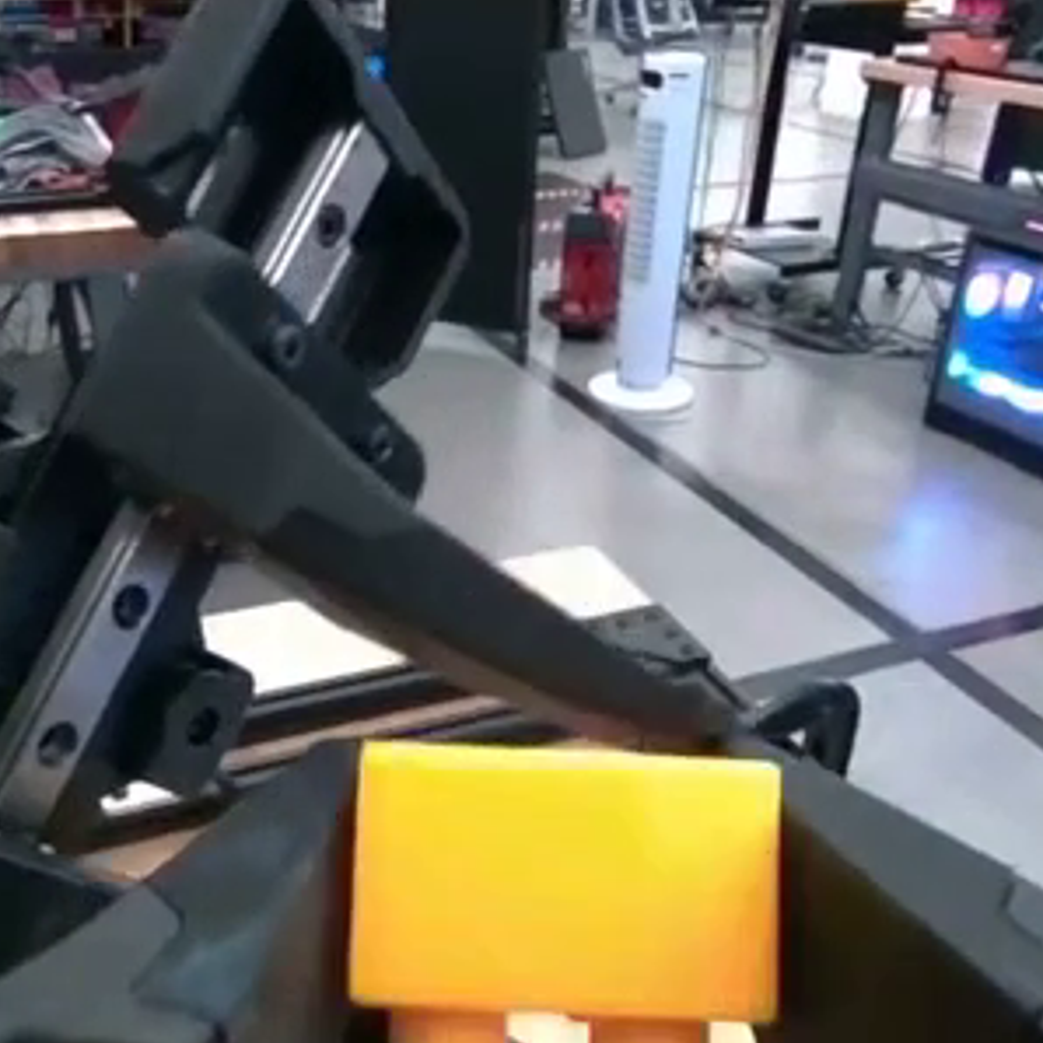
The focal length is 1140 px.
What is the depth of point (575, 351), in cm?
393.2
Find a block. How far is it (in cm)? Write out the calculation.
Position in the image: (568, 887)
Edges: (351, 901), (778, 915)
Apparent size = √((778 − 351)² + (915 − 901)²) = 427 px
Actual size ≈ 3.4 cm
Distance from the camera = focal length × actual size / apparent size = 1140 × 3.4 / 427 = 9.1 cm
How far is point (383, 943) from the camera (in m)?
0.087
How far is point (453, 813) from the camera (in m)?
0.088
